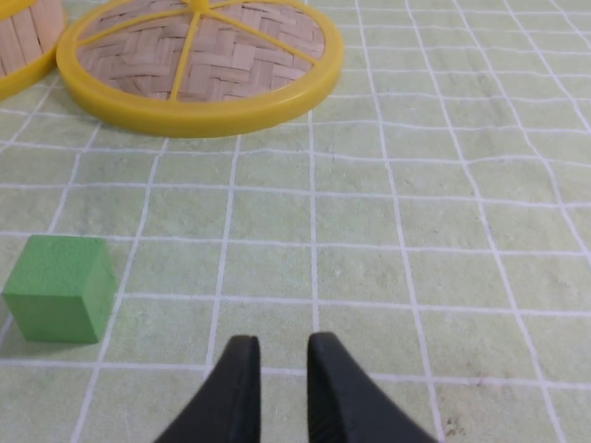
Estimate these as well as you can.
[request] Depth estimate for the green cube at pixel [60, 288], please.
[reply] That's 23.3 cm.
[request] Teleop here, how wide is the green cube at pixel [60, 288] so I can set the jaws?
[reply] My estimate is 5.1 cm.
